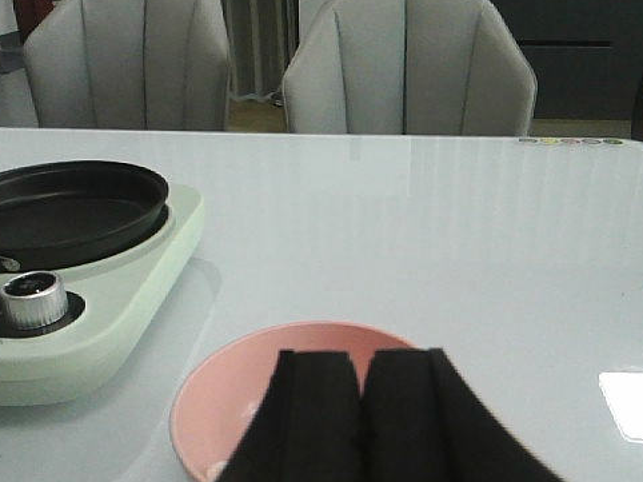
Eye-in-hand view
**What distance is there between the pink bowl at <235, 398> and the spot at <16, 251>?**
18.4 cm

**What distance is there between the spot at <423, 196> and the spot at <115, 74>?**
120.1 cm

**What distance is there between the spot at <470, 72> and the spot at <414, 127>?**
16.0 cm

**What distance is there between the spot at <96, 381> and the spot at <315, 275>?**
21.9 cm

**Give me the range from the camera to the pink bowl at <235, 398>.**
35.6 cm

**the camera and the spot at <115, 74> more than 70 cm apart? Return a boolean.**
true

